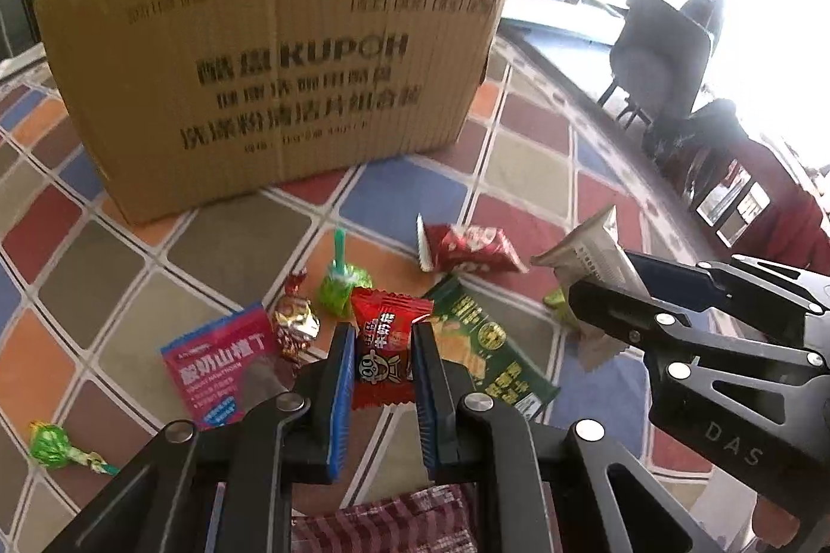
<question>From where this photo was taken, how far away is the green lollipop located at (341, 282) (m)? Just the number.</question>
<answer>0.160</answer>
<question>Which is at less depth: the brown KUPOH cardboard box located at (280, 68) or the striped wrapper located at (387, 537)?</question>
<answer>striped wrapper</answer>
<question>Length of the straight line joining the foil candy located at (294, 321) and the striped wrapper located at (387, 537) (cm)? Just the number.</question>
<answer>10.5</answer>
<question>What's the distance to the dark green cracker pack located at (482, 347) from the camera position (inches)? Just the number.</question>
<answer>6.6</answer>
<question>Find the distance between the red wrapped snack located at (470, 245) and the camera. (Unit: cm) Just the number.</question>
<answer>18.9</answer>
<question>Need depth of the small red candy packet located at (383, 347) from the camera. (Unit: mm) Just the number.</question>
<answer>109</answer>
